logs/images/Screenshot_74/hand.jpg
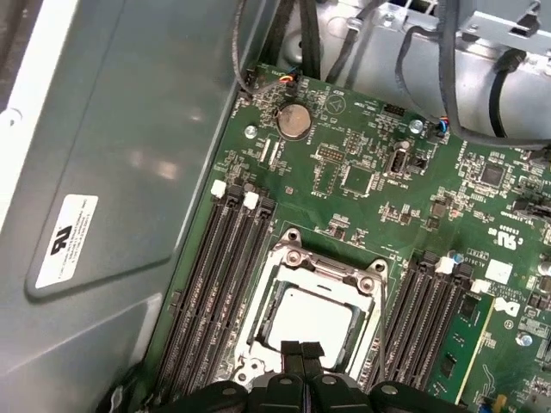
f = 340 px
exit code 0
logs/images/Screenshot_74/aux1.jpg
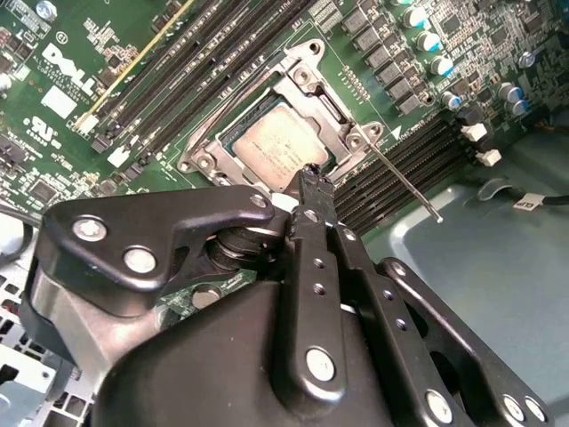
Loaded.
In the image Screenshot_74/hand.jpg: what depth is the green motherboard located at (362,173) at 0.207 m
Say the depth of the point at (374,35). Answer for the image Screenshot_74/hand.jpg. 0.222 m
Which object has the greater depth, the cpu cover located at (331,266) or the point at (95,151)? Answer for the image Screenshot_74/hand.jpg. The cpu cover located at (331,266)
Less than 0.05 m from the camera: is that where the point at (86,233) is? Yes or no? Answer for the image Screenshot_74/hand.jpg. No
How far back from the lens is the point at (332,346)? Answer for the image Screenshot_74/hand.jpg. 0.200 m
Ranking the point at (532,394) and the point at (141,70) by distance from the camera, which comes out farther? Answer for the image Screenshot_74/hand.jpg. The point at (532,394)
